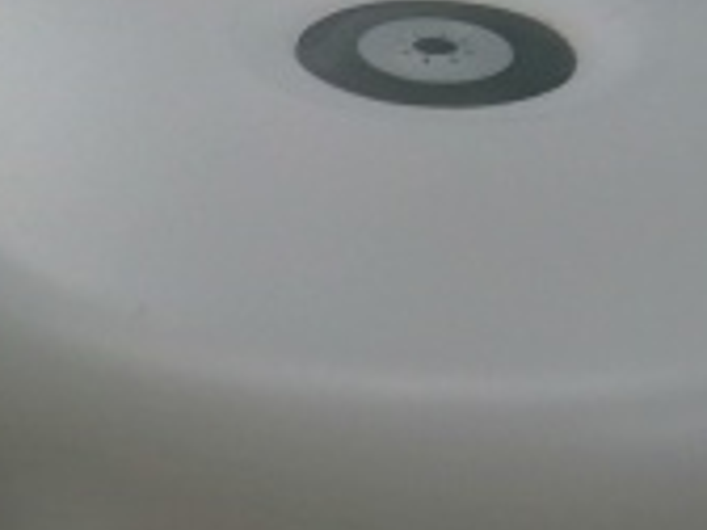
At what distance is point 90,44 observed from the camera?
6.1 cm

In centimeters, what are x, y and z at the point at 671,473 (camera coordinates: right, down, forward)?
(1.4, 0.9, 4.0)

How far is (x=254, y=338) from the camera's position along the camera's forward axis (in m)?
0.04

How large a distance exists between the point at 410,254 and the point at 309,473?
13 millimetres

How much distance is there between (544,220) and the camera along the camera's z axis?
4.9 centimetres

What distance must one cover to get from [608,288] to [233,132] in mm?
23

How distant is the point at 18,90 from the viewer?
0.184 ft

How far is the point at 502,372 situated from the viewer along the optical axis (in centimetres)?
4.1

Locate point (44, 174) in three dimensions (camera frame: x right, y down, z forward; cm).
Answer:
(-1.7, -0.5, 5.0)

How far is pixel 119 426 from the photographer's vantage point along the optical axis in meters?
0.04

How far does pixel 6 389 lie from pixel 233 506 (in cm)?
1.3

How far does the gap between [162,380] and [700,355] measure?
0.02 m

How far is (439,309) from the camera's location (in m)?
0.04

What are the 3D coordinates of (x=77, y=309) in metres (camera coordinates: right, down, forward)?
(-0.013, 0.002, 0.043)

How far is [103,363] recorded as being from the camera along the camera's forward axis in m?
0.04

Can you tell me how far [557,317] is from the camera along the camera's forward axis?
1.70 inches
